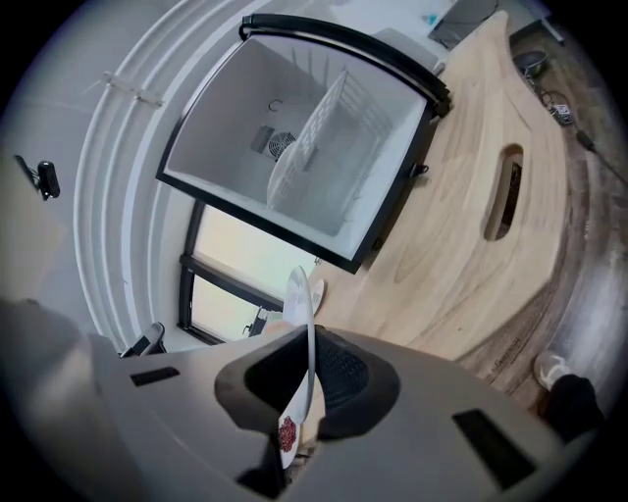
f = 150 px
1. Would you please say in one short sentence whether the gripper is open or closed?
The gripper appears to be closed around a thin, pale object.
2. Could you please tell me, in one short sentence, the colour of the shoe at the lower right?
The shoe is white.
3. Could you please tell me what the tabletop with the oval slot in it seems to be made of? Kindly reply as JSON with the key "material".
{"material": "wood"}
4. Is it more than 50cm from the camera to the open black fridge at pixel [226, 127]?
No.
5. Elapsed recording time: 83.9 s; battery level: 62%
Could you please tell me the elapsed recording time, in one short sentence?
The elapsed recording time is 83.9 s.
